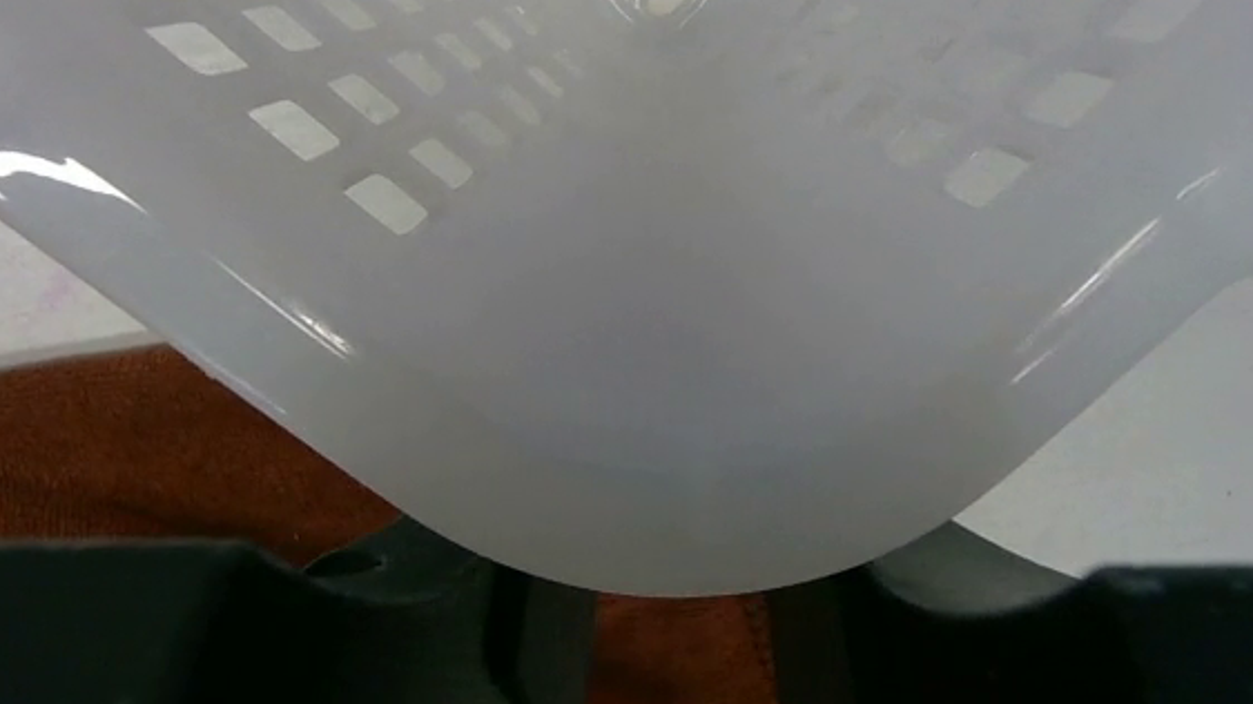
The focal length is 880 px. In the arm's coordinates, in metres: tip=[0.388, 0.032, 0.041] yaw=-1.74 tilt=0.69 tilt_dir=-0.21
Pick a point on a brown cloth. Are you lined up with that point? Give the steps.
Brown cloth: at (125, 444)
Spot straight below the gripper: (674, 360)
Error right in the picture ~ -0.109 m
Error up in the picture ~ -0.016 m
Picture right, in the arm's axes = (cos(yaw), sin(yaw)) = (cos(-1.74), sin(-1.74)) = (-0.168, -0.986)
Picture up, in the arm's axes = (-sin(yaw), cos(yaw)) = (0.986, -0.168)
Move = error right * picture right + error up * picture up = -0.109 * (-0.168, -0.986) + (-0.016) * (0.986, -0.168) = (0.003, 0.110) m
Goal = tip + move = (0.388, 0.032) + (0.003, 0.110) = (0.391, 0.142) m
Distance to move = sqrt(0.003**2 + 0.110**2) = 0.110 m
Lined up (within 0.02 m)? 0.110 >= 0.02, so no
